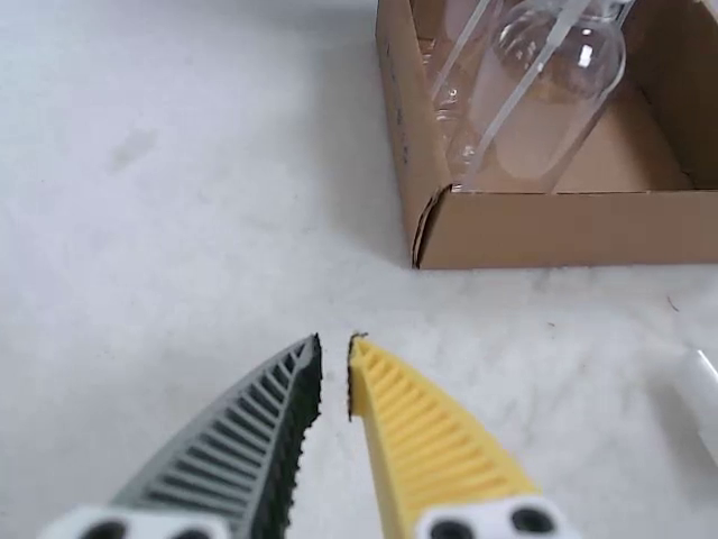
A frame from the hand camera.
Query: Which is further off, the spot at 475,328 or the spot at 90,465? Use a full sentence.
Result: Between the spot at 475,328 and the spot at 90,465, the greater distance from the camera belongs to the spot at 475,328.
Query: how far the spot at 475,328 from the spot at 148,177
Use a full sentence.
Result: A string stretched from the spot at 475,328 to the spot at 148,177 would measure 163 mm.
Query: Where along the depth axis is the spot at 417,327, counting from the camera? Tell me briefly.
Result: The depth of the spot at 417,327 is 204 mm.
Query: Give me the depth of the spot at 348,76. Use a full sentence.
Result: Measured from the camera, the spot at 348,76 is 293 mm away.
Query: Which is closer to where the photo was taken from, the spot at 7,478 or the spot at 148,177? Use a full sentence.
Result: For the spot at 7,478 versus the spot at 148,177, closer to the camera is the spot at 7,478.
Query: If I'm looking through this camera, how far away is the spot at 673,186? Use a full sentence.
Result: The spot at 673,186 appears at a camera distance of 260 mm.
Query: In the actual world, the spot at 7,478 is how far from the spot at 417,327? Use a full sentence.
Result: As the crow flies, the spot at 7,478 to the spot at 417,327 is 149 mm.
